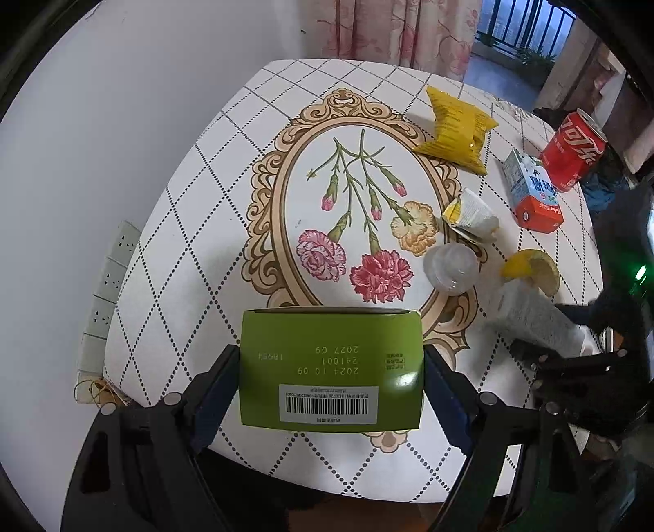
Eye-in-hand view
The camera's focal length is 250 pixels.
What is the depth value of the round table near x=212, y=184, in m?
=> Roughly 0.230 meters from the viewpoint.
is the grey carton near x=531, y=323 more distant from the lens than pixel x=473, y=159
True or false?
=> False.
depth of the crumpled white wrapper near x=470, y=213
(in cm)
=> 18.4 centimeters or so.
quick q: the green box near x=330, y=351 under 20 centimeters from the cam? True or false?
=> True.
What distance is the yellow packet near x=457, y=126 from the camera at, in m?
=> 0.180 meters or so.
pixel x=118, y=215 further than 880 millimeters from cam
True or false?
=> False.
